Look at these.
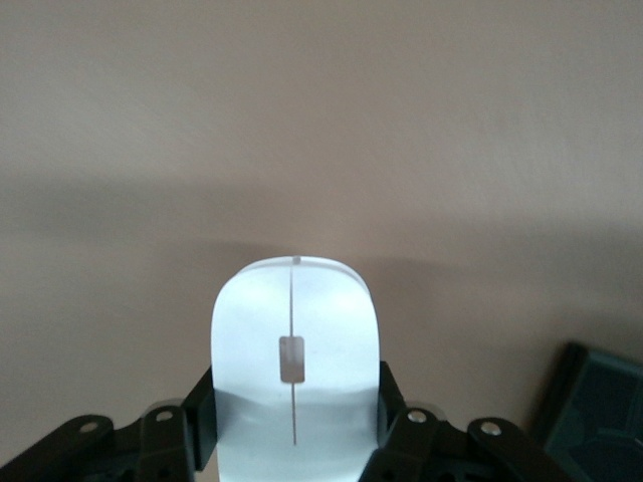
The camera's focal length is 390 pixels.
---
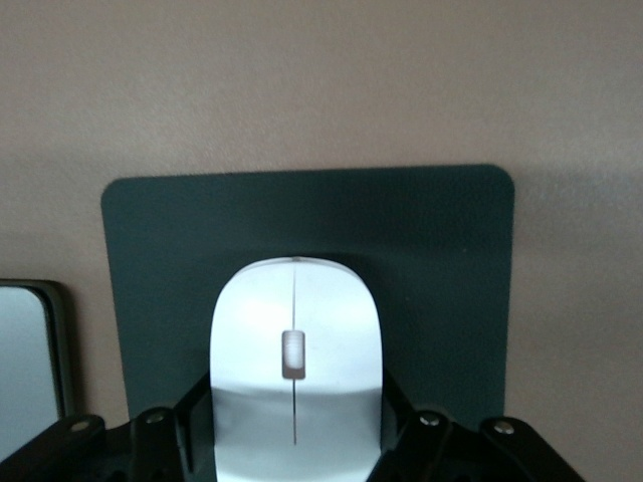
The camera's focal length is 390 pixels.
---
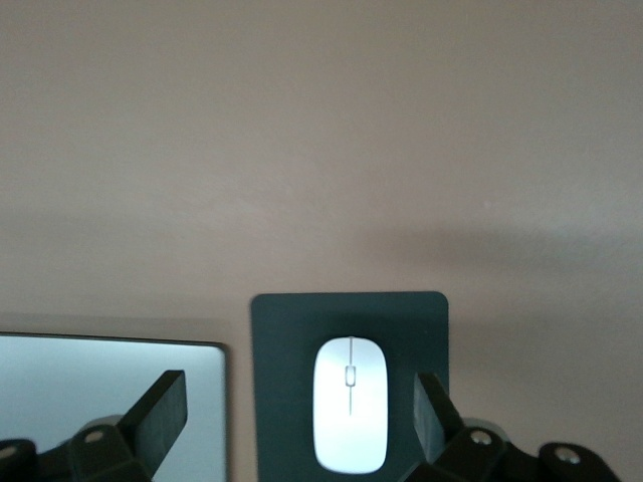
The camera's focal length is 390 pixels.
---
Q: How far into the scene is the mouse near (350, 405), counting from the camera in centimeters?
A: 30.8 cm
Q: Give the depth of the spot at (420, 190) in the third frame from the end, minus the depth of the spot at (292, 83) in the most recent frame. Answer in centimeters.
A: -13.0 cm
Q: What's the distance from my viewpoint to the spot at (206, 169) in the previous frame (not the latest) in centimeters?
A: 15.4 cm
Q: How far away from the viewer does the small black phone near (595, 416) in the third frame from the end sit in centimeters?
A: 18.4 cm
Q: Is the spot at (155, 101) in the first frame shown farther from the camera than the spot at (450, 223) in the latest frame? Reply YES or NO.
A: NO
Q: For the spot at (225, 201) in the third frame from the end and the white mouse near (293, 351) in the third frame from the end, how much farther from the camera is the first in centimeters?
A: 7.3 cm
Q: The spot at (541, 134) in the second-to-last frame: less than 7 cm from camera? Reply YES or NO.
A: NO
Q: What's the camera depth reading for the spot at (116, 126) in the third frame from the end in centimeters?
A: 19.1 cm
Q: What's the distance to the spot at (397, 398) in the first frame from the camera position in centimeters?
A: 12.8 cm
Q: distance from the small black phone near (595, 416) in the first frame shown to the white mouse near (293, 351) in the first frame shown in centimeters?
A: 15.9 cm
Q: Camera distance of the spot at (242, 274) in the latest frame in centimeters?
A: 33.0 cm
